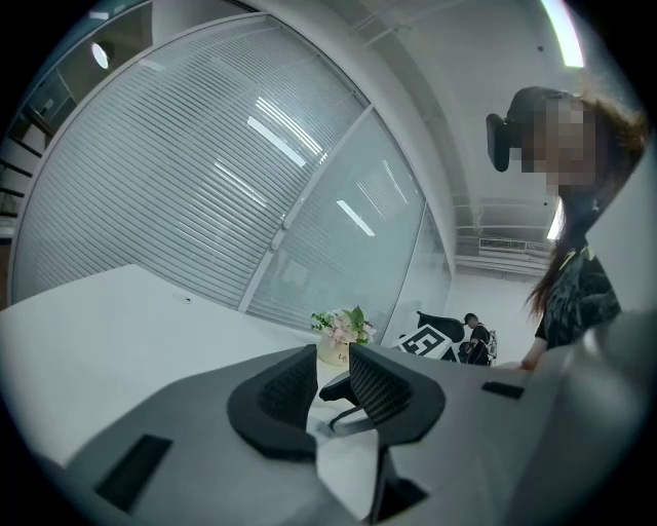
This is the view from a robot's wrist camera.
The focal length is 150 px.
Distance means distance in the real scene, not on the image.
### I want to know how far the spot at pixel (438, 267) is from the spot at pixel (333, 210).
1.95 m

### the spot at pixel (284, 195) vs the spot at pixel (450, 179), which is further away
the spot at pixel (450, 179)

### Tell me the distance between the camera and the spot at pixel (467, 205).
2.09 m

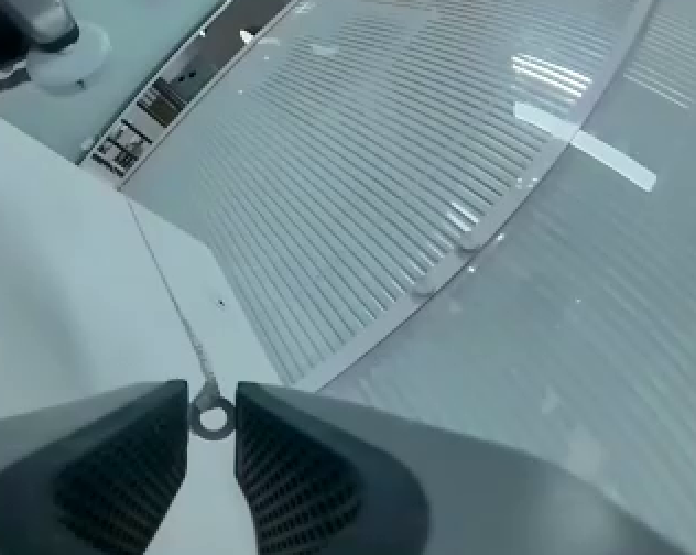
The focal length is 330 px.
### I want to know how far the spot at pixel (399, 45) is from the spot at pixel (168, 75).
1.56 m

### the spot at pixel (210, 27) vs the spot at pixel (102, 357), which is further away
the spot at pixel (210, 27)

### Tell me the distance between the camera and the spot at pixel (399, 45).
0.77 m

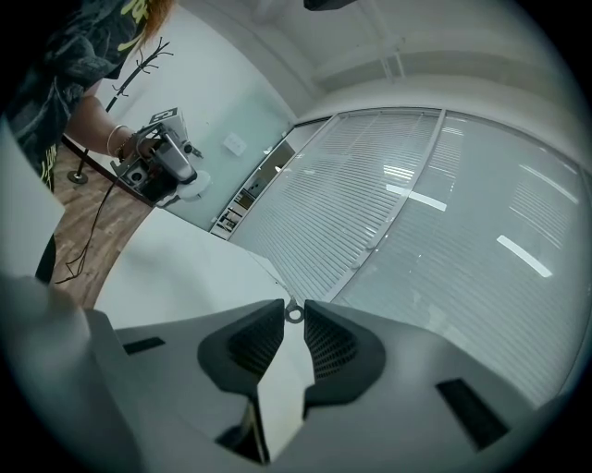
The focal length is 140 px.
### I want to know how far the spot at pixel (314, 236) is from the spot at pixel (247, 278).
0.39 m

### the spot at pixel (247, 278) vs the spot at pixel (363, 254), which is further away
the spot at pixel (363, 254)

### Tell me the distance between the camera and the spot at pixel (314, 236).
0.71 m

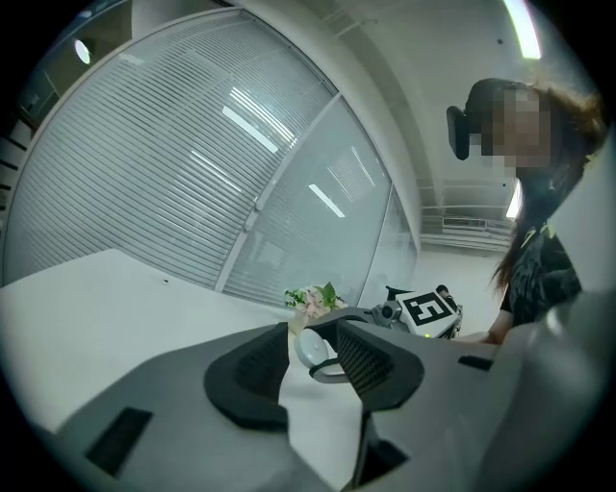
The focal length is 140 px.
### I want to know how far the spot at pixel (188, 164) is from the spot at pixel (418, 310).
0.72 m

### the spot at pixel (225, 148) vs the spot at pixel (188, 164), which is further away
the spot at pixel (225, 148)

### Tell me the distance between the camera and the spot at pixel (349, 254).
1.02 m

